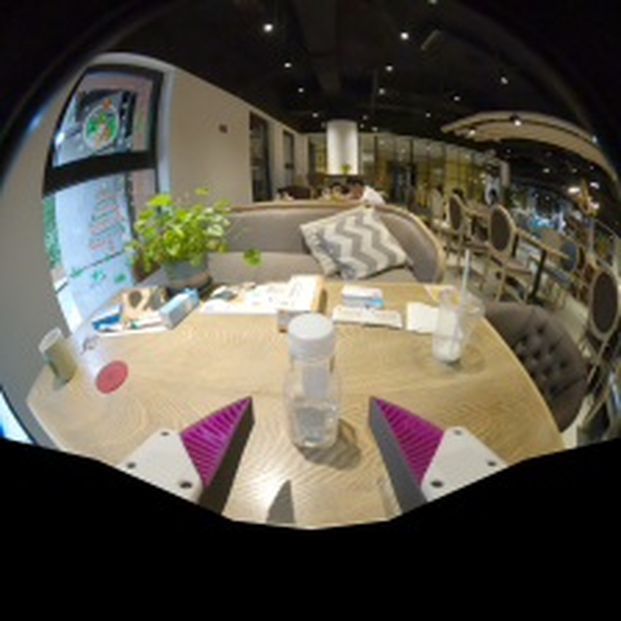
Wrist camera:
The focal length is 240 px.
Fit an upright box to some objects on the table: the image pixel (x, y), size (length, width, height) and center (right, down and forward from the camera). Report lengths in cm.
clear plastic bottle: [311, 386]; [5.2, 4.6, 16.2]; [0.3, 8.7, 23.1] cm

